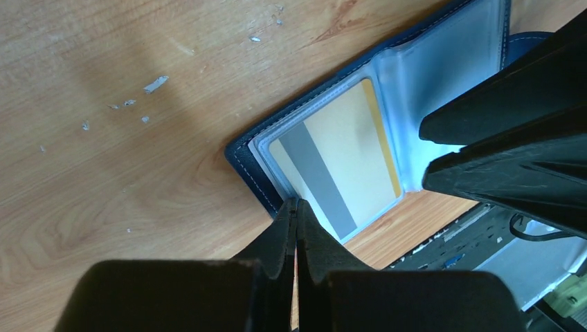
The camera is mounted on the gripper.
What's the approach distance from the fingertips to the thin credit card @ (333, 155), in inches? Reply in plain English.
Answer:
The forward offset of the thin credit card @ (333, 155) from the gripper's fingertips along the gripper's axis is 0.6 inches.
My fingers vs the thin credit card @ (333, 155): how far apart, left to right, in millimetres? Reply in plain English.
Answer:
The left/right gap between the gripper fingers and the thin credit card @ (333, 155) measures 18 millimetres right.
